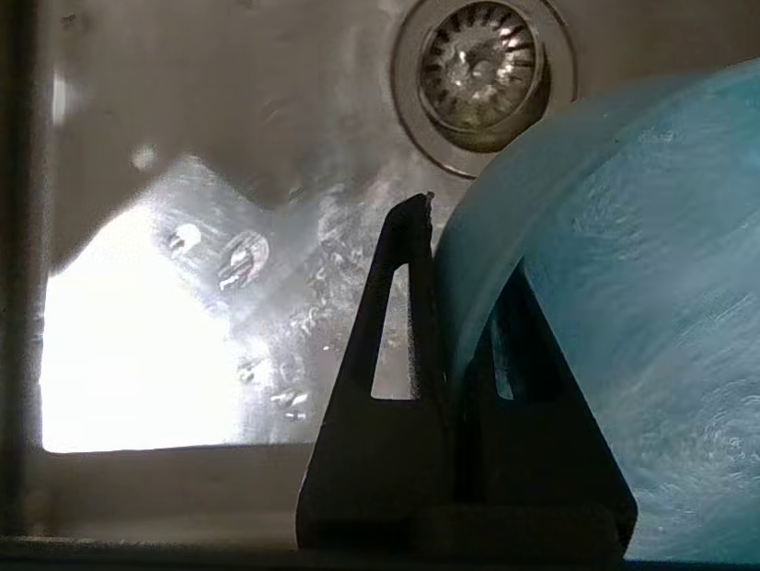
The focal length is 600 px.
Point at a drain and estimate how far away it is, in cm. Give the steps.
Pixel: (481, 53)
Opposite edges: (403, 122), (550, 6)
Apparent span = √((550 - 403)² + (122 - 6)²) = 187 px
True span ≈ 10.9 cm
Depth = focal length · true span / apparent span = 600 · 10.9 / 187 = 35.0 cm
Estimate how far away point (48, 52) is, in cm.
28.6
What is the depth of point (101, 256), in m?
0.30
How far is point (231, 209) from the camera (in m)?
0.32
